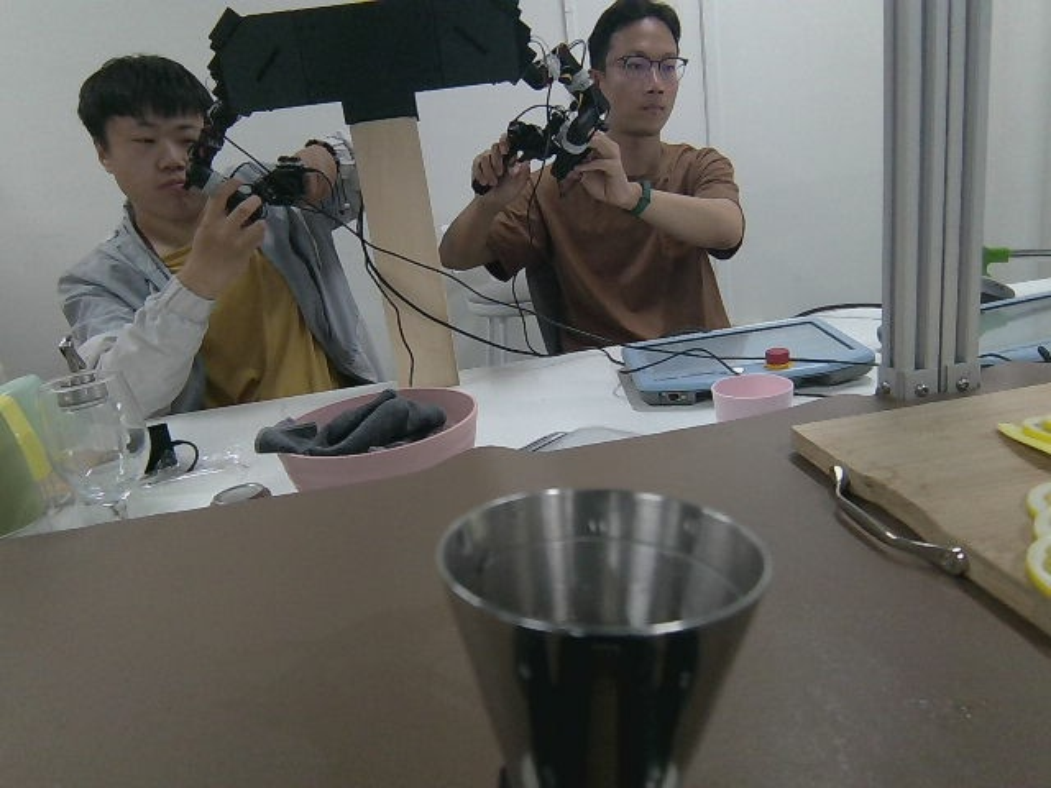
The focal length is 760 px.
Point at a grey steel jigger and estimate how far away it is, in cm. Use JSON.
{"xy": [555, 641], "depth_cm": 16.3}
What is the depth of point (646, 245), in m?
1.567
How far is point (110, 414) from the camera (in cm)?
66.1
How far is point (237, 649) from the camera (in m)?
0.379
